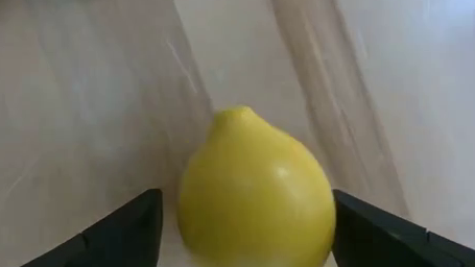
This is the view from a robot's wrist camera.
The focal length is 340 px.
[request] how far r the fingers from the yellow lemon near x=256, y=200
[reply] 1.0in
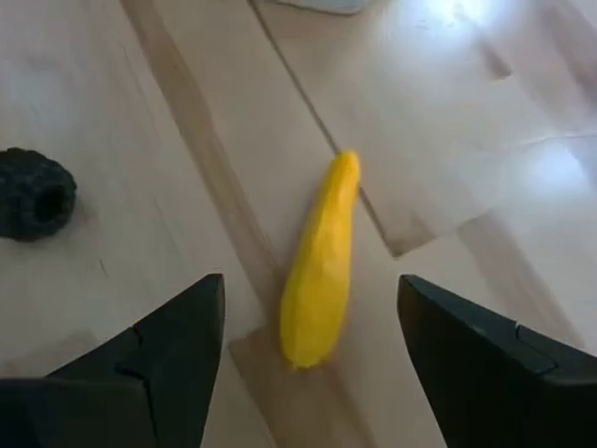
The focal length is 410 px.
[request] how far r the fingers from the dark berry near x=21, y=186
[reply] 3.2in
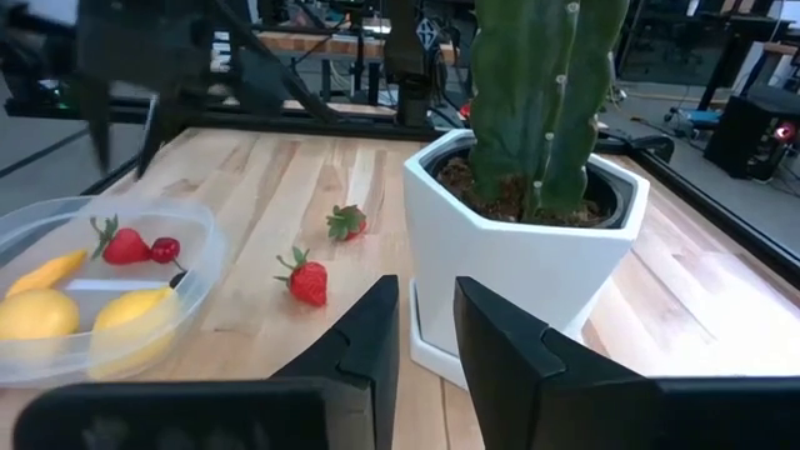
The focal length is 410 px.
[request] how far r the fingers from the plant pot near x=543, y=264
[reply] 4.2in
